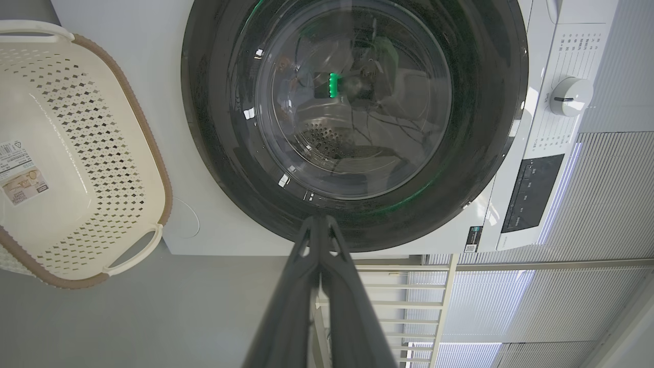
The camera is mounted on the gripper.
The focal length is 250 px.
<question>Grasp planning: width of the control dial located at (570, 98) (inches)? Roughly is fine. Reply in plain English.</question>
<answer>Width-wise, the control dial located at (570, 98) comes in at 2 inches.</answer>
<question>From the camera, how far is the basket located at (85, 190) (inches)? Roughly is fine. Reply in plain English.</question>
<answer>The range from the camera to the basket located at (85, 190) is 16 inches.</answer>
